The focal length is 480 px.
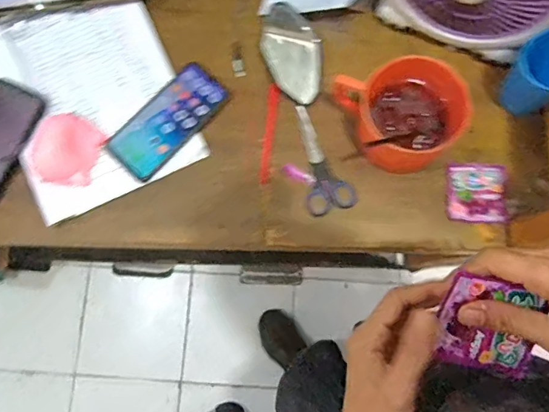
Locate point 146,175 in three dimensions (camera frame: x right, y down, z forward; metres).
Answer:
(-0.168, -0.041, 0.630)

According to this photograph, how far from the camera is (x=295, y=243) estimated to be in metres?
0.617

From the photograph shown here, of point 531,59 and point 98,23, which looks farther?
point 98,23

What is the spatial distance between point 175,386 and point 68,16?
1.010 meters

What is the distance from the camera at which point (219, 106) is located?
64.8 centimetres

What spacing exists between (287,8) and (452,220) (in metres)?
0.354

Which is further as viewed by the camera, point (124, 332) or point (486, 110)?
point (124, 332)

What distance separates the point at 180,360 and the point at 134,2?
99.3 centimetres

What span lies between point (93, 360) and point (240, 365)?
411mm

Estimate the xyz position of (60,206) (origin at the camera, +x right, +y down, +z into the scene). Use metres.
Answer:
(-0.278, 0.000, 0.630)

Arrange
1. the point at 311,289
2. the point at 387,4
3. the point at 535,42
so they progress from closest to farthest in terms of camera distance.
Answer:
the point at 535,42, the point at 387,4, the point at 311,289

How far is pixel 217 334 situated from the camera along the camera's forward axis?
53.34 inches

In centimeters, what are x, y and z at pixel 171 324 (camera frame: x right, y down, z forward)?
(-28.6, 33.1, 136.6)

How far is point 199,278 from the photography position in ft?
4.495

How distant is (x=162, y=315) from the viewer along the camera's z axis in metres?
1.370

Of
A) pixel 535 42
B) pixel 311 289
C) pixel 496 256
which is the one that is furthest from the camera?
pixel 311 289

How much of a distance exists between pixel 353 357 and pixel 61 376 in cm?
122.7

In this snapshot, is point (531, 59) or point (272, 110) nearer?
point (531, 59)

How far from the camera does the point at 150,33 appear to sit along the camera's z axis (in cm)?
66.6

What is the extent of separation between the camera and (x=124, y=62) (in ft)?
2.171

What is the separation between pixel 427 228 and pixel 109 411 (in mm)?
1104

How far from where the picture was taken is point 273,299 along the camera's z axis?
136.1 centimetres

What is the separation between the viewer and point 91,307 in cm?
138.3
